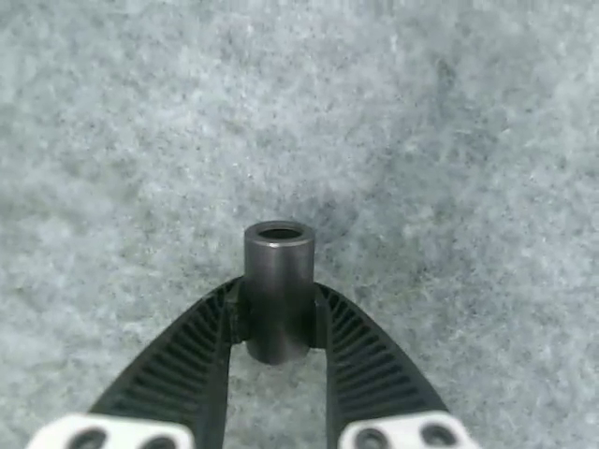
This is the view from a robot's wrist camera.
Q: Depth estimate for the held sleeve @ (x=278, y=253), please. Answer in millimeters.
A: 108
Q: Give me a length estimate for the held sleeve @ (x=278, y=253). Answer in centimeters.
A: 4.0
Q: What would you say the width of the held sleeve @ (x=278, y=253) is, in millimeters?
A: 20
